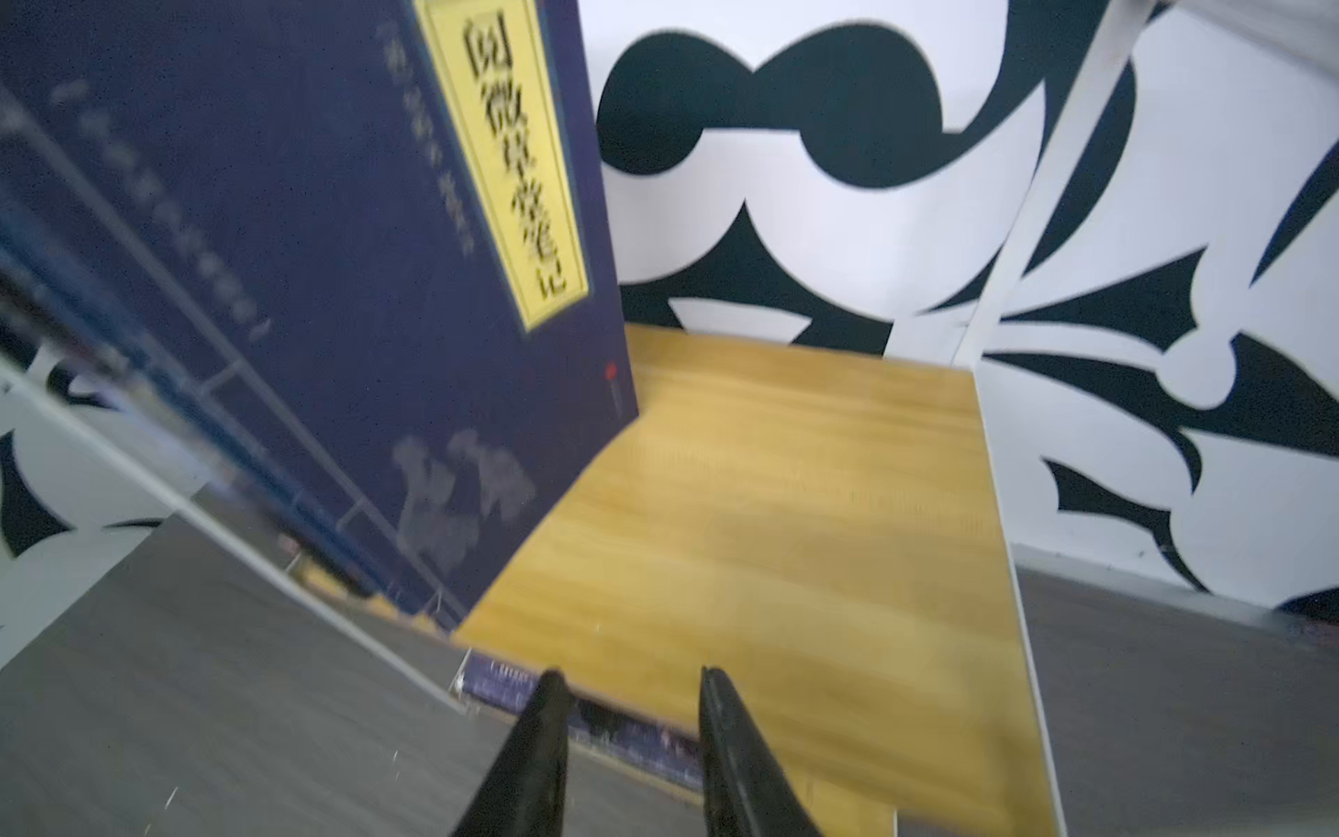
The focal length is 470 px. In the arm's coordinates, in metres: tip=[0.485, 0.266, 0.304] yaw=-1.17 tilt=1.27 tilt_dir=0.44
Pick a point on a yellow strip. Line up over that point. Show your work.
Yellow strip: at (514, 161)
Going straight down, the gripper lands at: (664, 783)
Gap right in the picture ≈ -0.032 m
Gap up in the picture ≈ 0.130 m
Picture right, in the arm's axes = (cos(yaw), sin(yaw)) = (cos(-1.17), sin(-1.17)) = (0.390, -0.921)
Picture up, in the arm's axes = (-sin(yaw), cos(yaw)) = (0.921, 0.390)
Move = gap right × picture right + gap up × picture up = -0.032 × (0.390, -0.921) + 0.130 × (0.921, 0.390) = (0.107, 0.080) m
Goal = tip + move = (0.485, 0.266) + (0.107, 0.080) = (0.592, 0.346) m
Distance to move = √(0.107² + 0.080²) = 0.134 m
Lined up before moving (within 0.02 m)? 0.134 ≥ 0.02, so no
